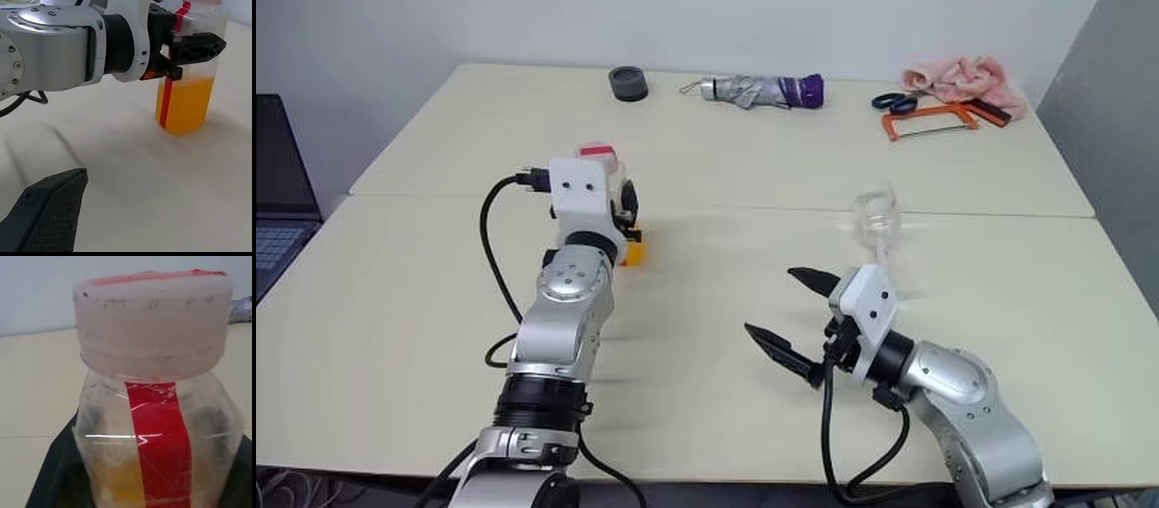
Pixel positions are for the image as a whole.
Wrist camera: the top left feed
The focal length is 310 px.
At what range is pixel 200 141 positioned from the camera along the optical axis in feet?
1.147

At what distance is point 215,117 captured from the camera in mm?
399

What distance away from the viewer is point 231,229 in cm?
23.2

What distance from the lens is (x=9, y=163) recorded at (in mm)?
323

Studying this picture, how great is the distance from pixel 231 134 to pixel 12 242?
33.4 centimetres

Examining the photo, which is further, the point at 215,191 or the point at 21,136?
the point at 21,136

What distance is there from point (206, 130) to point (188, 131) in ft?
0.074

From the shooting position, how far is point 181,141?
13.74 inches

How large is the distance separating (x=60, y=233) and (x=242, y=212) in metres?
0.209

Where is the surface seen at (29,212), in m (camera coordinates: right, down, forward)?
(-0.021, 0.019, 0.070)

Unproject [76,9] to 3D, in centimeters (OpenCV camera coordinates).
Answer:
(-3.9, -9.2, 25.5)

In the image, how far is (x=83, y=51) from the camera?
253 millimetres

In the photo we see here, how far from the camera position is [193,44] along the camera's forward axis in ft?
0.959

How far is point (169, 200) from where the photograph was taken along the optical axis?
264 mm

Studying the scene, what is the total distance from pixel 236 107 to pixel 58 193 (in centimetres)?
38.6

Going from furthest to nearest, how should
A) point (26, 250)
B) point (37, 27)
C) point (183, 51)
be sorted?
1. point (183, 51)
2. point (37, 27)
3. point (26, 250)

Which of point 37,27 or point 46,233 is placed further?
point 37,27

